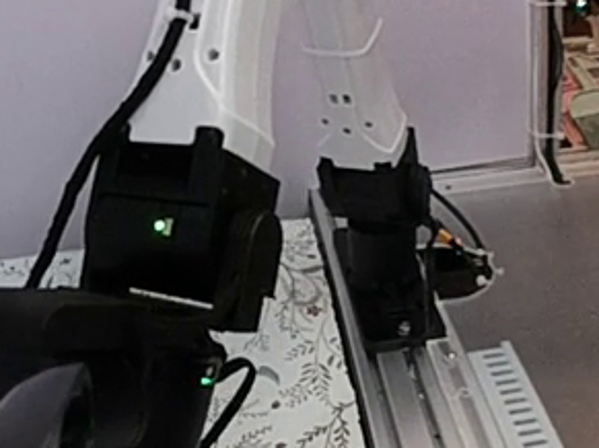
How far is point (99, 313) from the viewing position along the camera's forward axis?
0.797 ft

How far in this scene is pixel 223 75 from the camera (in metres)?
0.301

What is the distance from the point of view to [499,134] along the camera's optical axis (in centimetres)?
82.9

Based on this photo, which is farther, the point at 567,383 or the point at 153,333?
the point at 567,383

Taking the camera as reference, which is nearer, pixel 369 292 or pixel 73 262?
pixel 369 292

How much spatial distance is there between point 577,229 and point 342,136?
1.059 feet

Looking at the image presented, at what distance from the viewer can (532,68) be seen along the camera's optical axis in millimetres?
791

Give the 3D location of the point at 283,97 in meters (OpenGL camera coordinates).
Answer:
(-0.017, 0.143, -0.789)

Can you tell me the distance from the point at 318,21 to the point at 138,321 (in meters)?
0.270

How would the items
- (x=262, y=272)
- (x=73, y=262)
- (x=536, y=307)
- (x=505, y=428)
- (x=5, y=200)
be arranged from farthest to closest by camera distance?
(x=5, y=200)
(x=73, y=262)
(x=536, y=307)
(x=505, y=428)
(x=262, y=272)

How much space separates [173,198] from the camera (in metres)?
0.292

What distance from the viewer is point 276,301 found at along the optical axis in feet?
2.107

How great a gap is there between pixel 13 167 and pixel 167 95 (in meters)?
0.553

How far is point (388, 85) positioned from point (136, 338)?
1.025 ft

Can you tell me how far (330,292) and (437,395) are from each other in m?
0.174

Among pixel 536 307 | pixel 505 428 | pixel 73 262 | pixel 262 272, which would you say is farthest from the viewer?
pixel 73 262

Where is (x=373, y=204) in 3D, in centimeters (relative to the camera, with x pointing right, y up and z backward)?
(5.9, 1.5, -55.4)

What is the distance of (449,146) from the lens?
0.829 m

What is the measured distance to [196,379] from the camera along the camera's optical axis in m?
0.292

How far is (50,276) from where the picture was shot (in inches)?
28.36

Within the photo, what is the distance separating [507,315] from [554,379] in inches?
3.46

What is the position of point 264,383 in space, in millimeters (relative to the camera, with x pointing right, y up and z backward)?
(-26, -125, -543)

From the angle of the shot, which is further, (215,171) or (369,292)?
(369,292)
